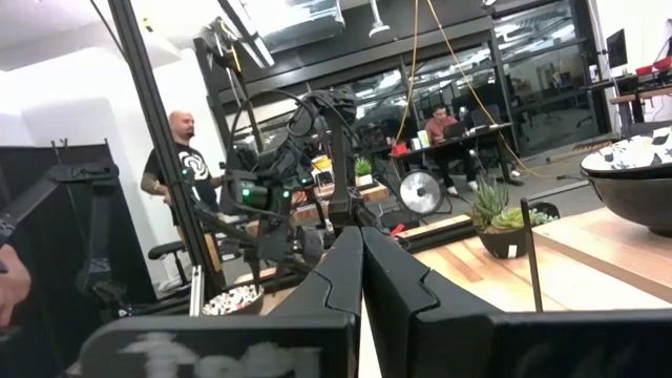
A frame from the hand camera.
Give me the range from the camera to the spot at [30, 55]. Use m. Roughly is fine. 3.5 m.
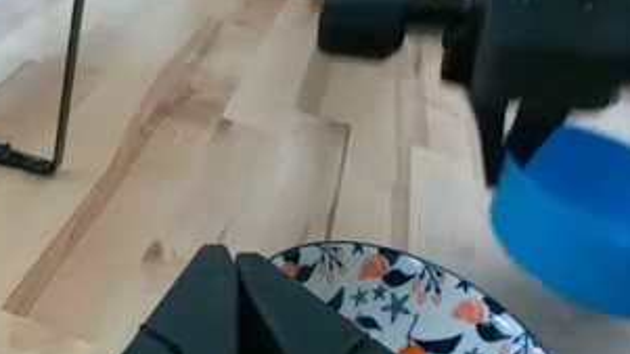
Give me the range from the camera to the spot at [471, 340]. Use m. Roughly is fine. 0.3 m.
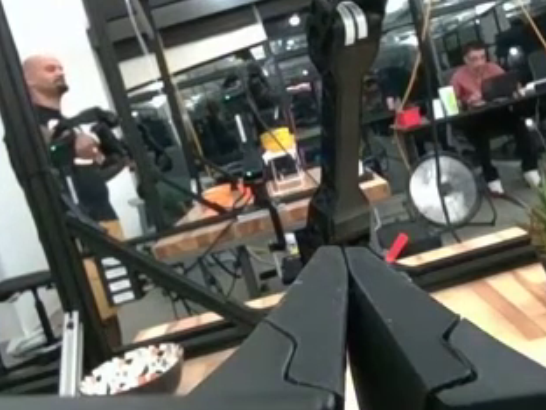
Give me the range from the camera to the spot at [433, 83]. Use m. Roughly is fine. 4.3 m.
